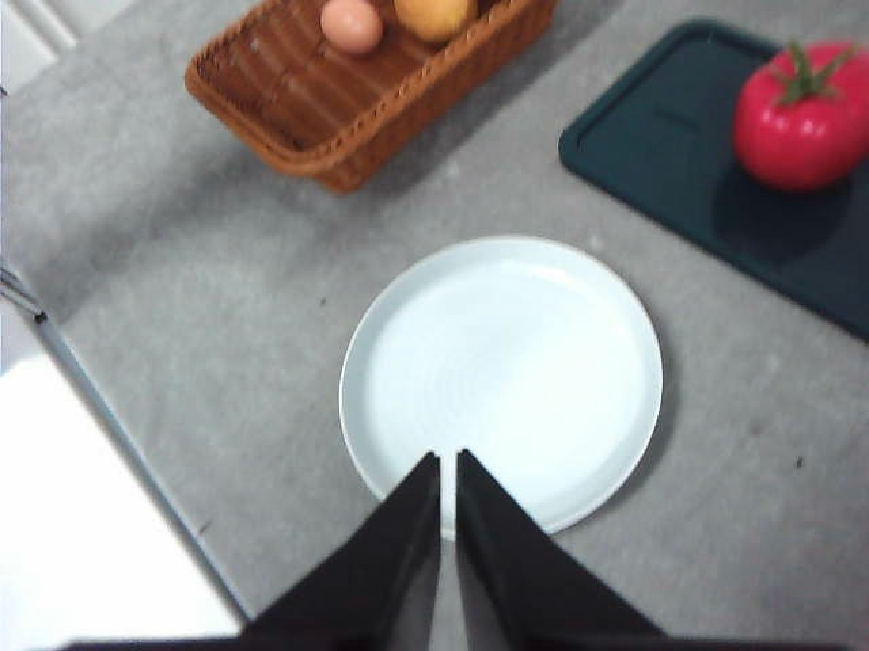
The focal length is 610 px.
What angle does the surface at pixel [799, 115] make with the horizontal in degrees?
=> 21 degrees
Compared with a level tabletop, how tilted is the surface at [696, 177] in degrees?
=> 1 degree
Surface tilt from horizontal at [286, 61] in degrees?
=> 79 degrees
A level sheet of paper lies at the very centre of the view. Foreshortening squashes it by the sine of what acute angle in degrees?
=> 58 degrees
